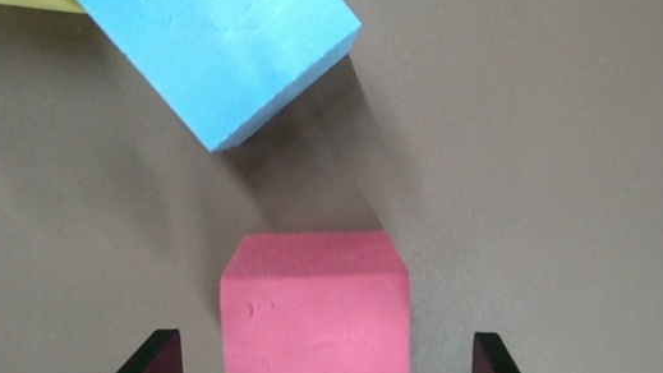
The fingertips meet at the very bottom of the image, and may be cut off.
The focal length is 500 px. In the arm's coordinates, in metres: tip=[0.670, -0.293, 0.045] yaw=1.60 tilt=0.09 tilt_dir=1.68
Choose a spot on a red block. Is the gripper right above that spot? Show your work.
Red block: at (316, 345)
Going straight down, the gripper lands at: (326, 359)
Error right in the picture ≈ -0.004 m
Error up in the picture ≈ 0.008 m
Picture right, in the arm's axes = (cos(yaw), sin(yaw)) = (cos(1.60), sin(1.60)) = (-0.029, 1.000)
Picture up, in the arm's axes = (-sin(yaw), cos(yaw)) = (-1.000, -0.029)
Move = error right · picture right + error up · picture up = -0.004 · (-0.029, 1.000) + 0.008 · (-1.000, -0.029) = (-0.008, -0.004) m
New position = tip + move = (0.670, -0.293) + (-0.008, -0.004) = (0.662, -0.297) m
Length of the move = √((-0.008)² + (-0.004)²) = 0.009 m
Lined up (within 0.02 m)? 0.009 < 0.02, so yes
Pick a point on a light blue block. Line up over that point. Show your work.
Light blue block: at (216, 1)
Going straight down, the gripper lands at: (326, 359)
Error right in the picture ≈ -0.030 m
Error up in the picture ≈ 0.114 m
Picture right, in the arm's axes = (cos(yaw), sin(yaw)) = (cos(1.60), sin(1.60)) = (-0.029, 1.000)
Picture up, in the arm's axes = (-sin(yaw), cos(yaw)) = (-1.000, -0.029)
Move = error right · picture right + error up · picture up = -0.030 · (-0.029, 1.000) + 0.114 · (-1.000, -0.029) = (-0.113, -0.033) m
New position = tip + move = (0.670, -0.293) + (-0.113, -0.033) = (0.557, -0.326) m
Length of the move = √((-0.113)² + (-0.033)²) = 0.118 m
Lined up already (within 0.02 m)? 0.118 ≥ 0.02, so no
